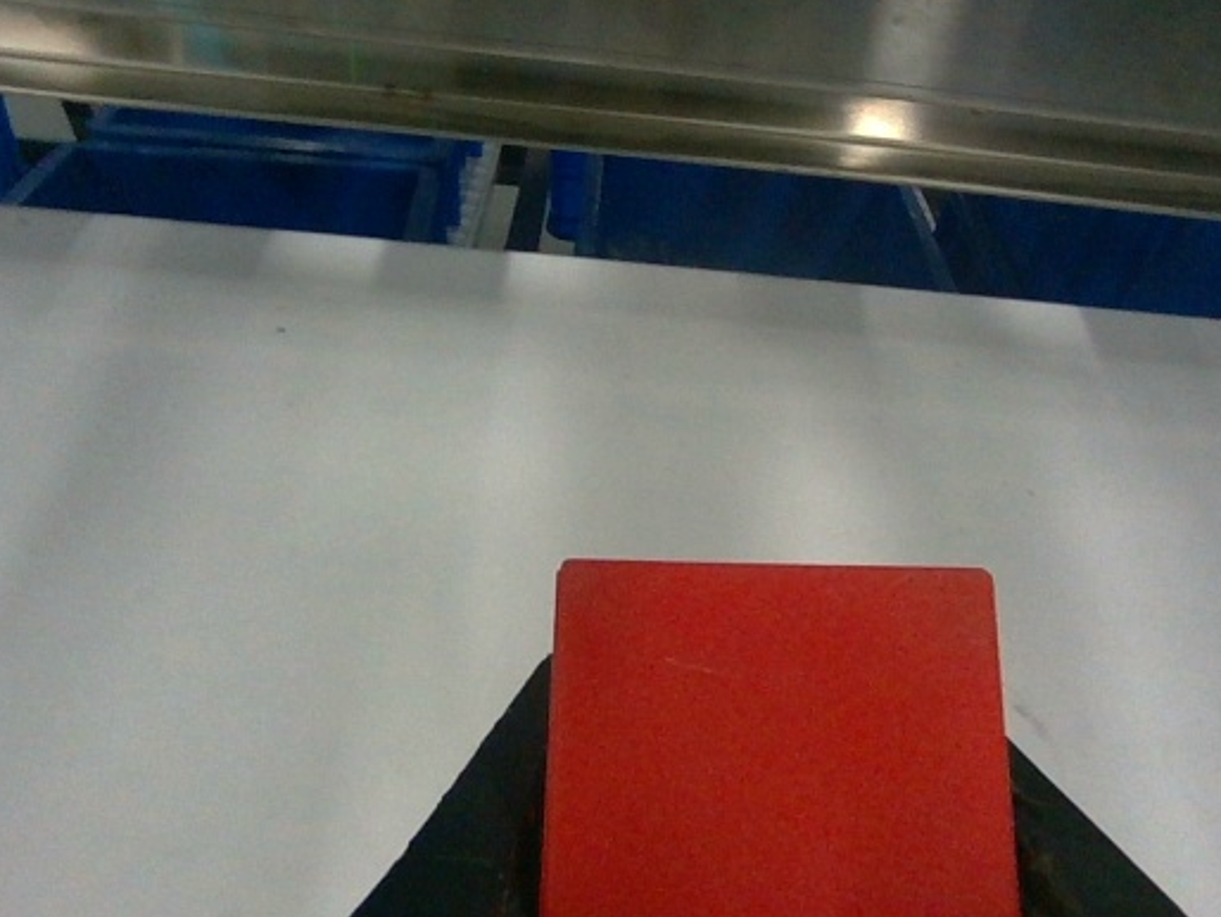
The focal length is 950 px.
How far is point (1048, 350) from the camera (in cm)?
43.6
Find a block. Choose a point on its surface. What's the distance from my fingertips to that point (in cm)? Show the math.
Where the fingertips would meet: at (740, 697), depth ≈ 10.1 cm
Block: at (775, 792), depth ≈ 7.2 cm
Forward = object depth - fingertip depth = 7.2 - 10.1 = -2.9 cm
Right of the fingertips ≈ 0.0 cm
Down from the fingertips ≈ 0.1 cm
Straight-line distance = sqrt(forward^2 + right^2 + down^2) = sqrt((-2.9)^2 + 0.0^2 + 0.1^2) = 2.9 cm
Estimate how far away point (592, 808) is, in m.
0.071
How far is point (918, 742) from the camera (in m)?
0.073
